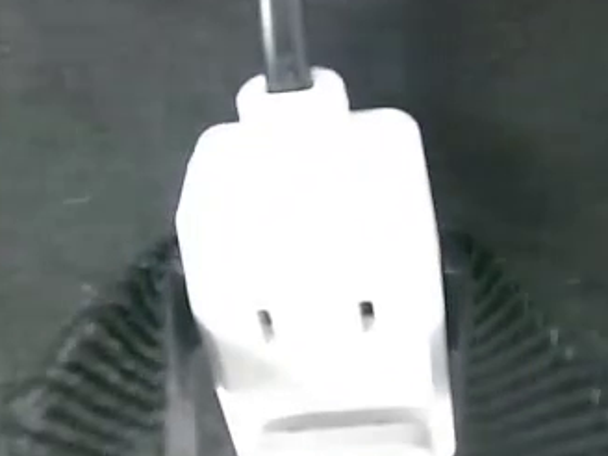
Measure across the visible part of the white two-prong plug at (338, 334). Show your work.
True size ≈ 2.9 cm
Edge pixels: (209, 356), (443, 317)
Size in the image = √((443 − 209)² + (356 − 317)²) = 237 px
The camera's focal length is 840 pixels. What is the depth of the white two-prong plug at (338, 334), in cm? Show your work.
Depth = focal length × true size ÷ size in the image = 840 × 2.9 ÷ 237 = 10.3 cm
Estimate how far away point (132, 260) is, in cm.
13.7
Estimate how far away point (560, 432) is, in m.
0.09
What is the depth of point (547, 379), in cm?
9.6
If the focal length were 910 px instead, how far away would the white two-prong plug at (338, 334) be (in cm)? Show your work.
Depth = focal length × true size ÷ size in the image = 910 × 2.9 ÷ 237 = 11.1 cm
